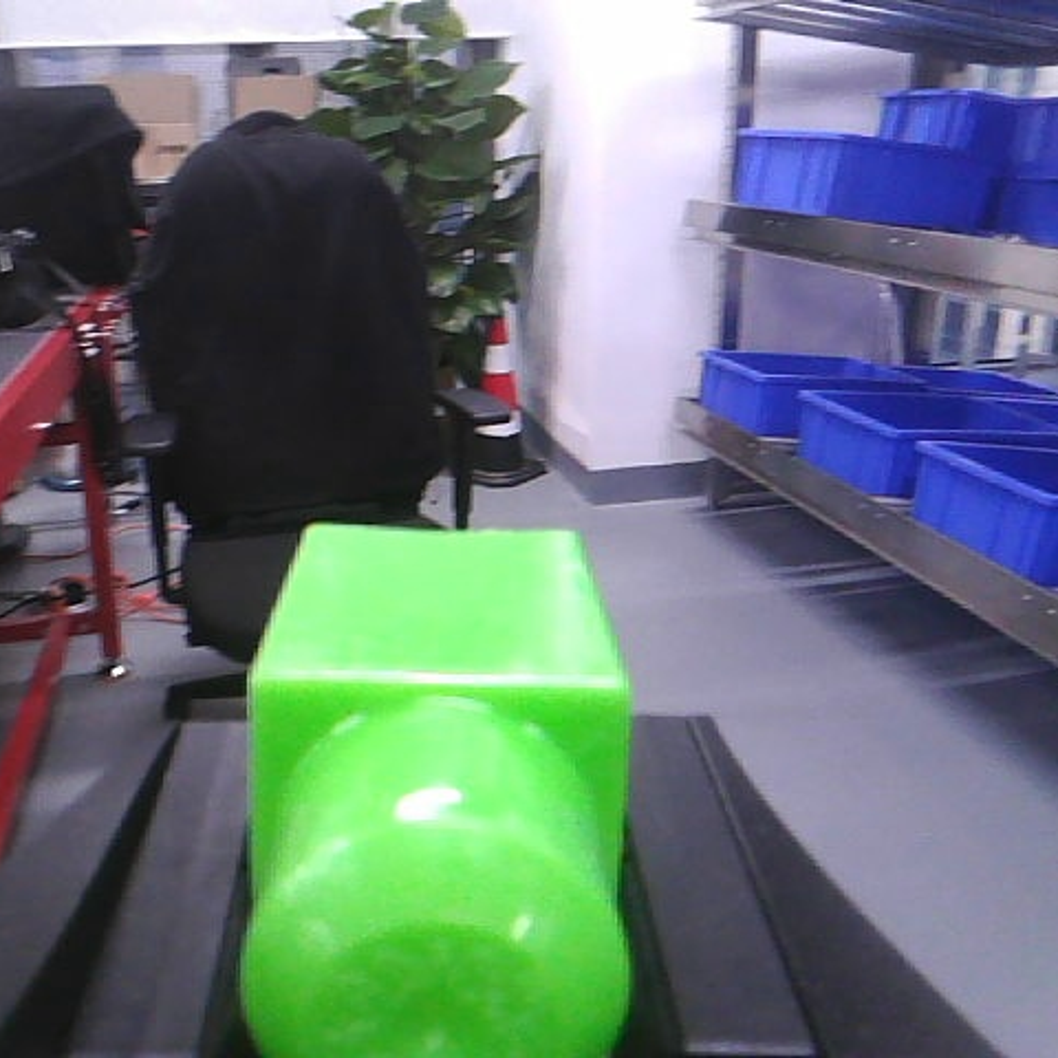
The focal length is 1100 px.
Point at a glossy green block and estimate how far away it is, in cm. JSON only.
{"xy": [441, 688], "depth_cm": 8.7}
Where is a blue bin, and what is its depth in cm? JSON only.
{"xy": [1023, 505], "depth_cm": 183.4}
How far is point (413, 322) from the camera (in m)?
2.057
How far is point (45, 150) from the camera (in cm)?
228.1
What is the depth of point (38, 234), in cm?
241.3
